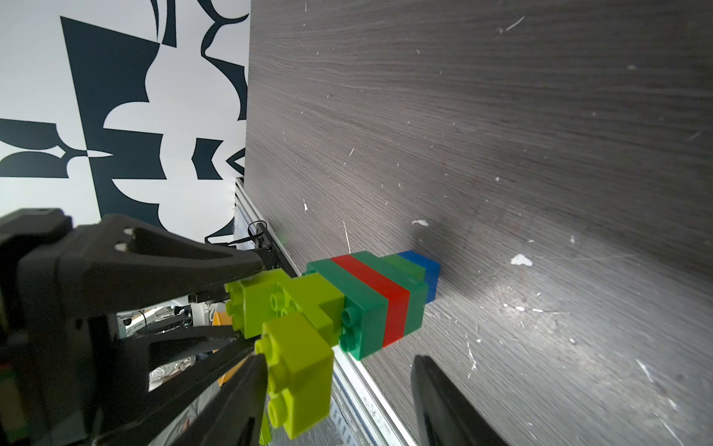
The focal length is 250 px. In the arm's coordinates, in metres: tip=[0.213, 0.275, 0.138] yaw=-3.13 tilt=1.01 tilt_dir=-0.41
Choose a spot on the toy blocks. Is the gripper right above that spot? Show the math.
Toy blocks: at (370, 306)
Going straight down, the gripper lands at: (503, 295)
Offset right in the image ~ -0.029 m
Offset up in the image ~ 0.003 m
Image right, in the arm's axes = (cos(yaw), sin(yaw)) = (cos(-3.13), sin(-3.13)) = (-1.000, -0.012)
Image up, in the arm's axes = (-sin(yaw), cos(yaw)) = (0.012, -1.000)
Move = offset right * image right + offset up * image up = -0.029 * (-1.000, -0.012) + 0.003 * (0.012, -1.000) = (0.029, -0.003) m
Goal = tip + move = (0.213, 0.275) + (0.029, -0.003) = (0.242, 0.272) m
Length of the move = sqrt(0.029**2 + (-0.003)**2) = 0.029 m
Lined up (within 0.02 m)? 0.029 >= 0.02, so no
